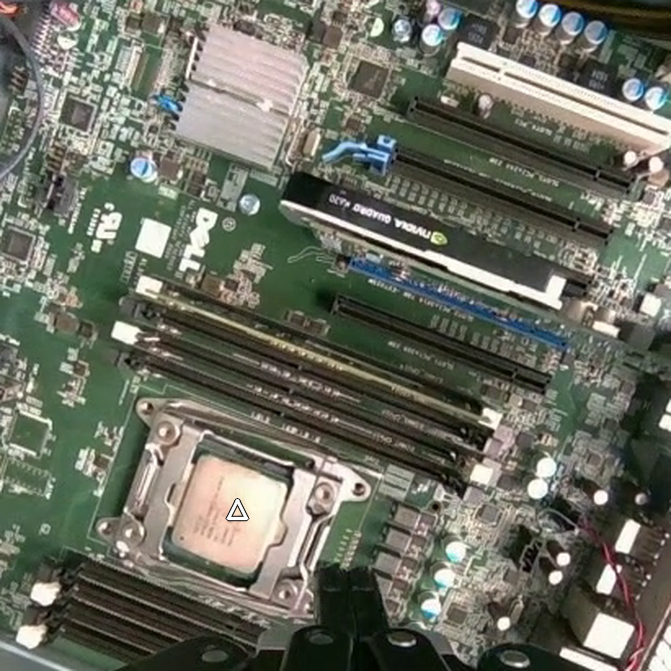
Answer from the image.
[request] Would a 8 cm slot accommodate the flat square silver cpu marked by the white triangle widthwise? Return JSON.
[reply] {"answer": true}
